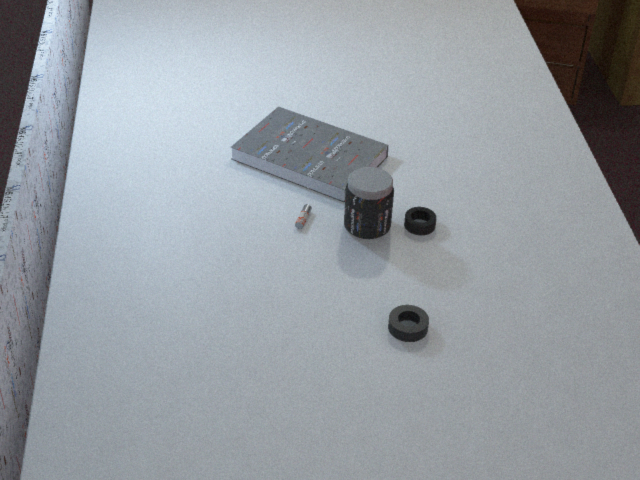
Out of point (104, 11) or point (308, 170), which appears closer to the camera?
point (308, 170)

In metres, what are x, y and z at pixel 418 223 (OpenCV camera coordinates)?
(0.158, -0.026, 1.665)

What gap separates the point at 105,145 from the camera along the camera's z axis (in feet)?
6.04

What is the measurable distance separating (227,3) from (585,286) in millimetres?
1083

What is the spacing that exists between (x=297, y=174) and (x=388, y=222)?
19.8 cm

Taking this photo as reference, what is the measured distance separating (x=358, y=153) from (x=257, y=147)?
175 millimetres

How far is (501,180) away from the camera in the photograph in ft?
5.88

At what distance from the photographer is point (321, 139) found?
1.83 m

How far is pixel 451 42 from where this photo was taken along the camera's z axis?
7.092ft

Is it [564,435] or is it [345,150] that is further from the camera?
[345,150]

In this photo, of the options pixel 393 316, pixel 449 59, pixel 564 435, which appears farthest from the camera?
pixel 449 59

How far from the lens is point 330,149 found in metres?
1.80

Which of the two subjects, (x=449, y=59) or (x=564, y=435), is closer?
(x=564, y=435)

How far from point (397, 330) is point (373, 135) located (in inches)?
20.42

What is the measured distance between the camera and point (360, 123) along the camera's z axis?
6.291 feet

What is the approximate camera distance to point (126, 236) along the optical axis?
5.408ft

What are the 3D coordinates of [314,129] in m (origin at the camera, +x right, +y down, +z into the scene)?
(-0.010, -0.197, 1.850)

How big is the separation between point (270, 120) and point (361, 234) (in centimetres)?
33.9

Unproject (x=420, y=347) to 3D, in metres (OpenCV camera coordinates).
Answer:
(0.143, 0.153, 1.478)

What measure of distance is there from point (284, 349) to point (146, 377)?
196 mm

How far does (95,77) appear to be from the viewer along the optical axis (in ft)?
6.61

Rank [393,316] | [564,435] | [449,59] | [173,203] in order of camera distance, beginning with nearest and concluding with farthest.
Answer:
[564,435]
[393,316]
[173,203]
[449,59]

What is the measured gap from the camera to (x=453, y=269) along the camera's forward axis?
1.61m
